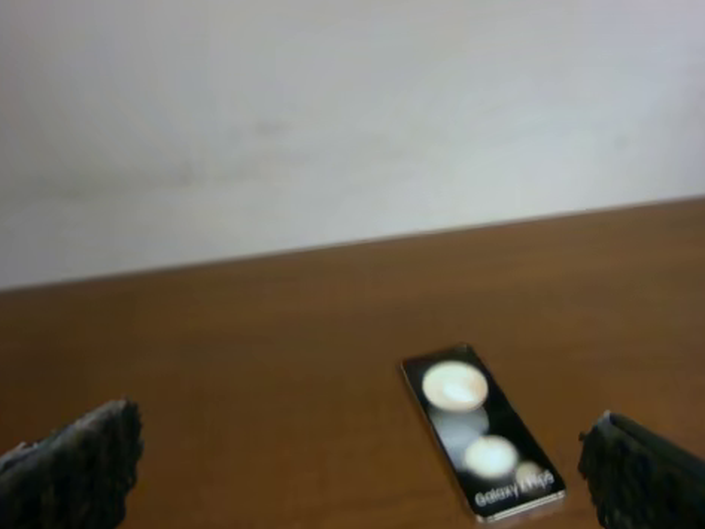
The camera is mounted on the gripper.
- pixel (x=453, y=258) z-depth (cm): 60.8
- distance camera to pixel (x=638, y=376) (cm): 41.3
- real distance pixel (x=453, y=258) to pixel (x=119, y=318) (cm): 40.8
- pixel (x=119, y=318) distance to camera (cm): 57.7
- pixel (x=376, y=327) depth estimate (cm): 51.3
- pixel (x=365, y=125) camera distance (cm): 58.7
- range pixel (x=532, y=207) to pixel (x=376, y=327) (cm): 30.7
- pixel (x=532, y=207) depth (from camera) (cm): 66.3
